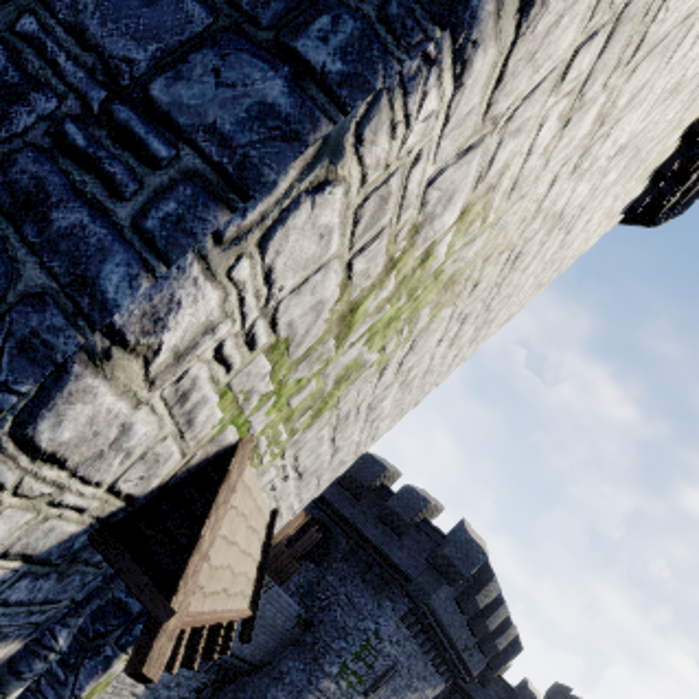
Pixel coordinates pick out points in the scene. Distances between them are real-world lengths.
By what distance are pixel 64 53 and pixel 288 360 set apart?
7.78 feet

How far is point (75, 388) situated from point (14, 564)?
152 cm

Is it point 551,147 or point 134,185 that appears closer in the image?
point 134,185

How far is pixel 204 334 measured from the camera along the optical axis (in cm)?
358

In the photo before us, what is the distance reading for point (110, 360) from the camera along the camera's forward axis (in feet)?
10.2

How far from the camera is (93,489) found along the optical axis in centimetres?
391

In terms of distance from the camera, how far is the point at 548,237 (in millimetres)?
9580

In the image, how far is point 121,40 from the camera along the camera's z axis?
3.37m

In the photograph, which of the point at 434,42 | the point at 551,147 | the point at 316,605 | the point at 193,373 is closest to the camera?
the point at 434,42

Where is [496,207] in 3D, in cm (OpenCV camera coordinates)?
(116, -111, 629)

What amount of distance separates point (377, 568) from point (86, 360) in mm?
25726

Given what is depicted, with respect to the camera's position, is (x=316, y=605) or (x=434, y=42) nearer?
(x=434, y=42)

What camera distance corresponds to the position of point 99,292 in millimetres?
3000

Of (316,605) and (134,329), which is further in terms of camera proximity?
(316,605)

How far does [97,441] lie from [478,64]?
2.68 meters

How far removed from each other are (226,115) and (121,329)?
41.3 inches

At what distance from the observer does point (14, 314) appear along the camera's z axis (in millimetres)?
2882

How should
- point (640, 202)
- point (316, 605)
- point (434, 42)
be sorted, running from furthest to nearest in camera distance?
point (316, 605) > point (640, 202) > point (434, 42)

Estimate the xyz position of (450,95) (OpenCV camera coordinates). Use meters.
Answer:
(0.46, -1.22, 3.83)

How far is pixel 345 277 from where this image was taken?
182 inches

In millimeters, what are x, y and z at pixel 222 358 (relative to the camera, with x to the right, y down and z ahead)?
(-740, 65, 4000)

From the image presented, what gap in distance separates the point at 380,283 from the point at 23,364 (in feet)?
9.79

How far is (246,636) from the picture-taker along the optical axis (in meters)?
9.74
